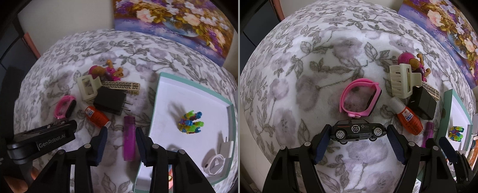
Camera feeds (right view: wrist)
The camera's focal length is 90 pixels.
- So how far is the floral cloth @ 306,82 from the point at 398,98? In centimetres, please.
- 15.4 cm
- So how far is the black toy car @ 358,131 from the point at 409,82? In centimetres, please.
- 10.9 cm
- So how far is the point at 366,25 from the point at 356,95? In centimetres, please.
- 19.9 cm
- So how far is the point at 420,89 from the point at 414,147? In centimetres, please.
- 10.1 cm
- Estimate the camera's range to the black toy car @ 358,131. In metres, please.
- 0.103 m
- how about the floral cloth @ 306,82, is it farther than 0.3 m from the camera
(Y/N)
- N
